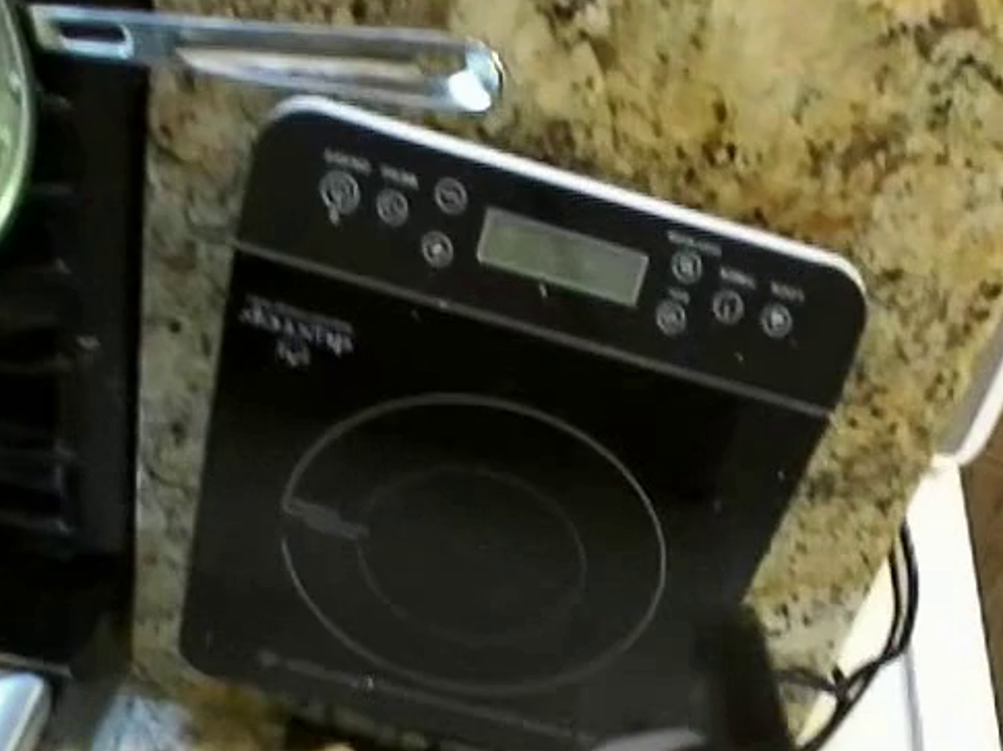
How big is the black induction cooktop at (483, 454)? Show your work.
Real span ≈ 28.9 cm
Edges: (220, 374), (768, 542)
Apparent span = √((768 − 220)² + (542 − 374)²) = 573 px
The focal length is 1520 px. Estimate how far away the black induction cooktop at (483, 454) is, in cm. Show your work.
Depth = focal length × real span / apparent span = 1520 × 28.9 / 573 = 76.7 cm
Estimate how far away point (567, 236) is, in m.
0.70
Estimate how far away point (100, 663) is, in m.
0.91
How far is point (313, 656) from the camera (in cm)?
87.1
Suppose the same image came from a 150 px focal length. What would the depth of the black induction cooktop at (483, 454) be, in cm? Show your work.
Depth = focal length × real span / apparent span = 150 × 28.9 / 573 = 7.6 cm
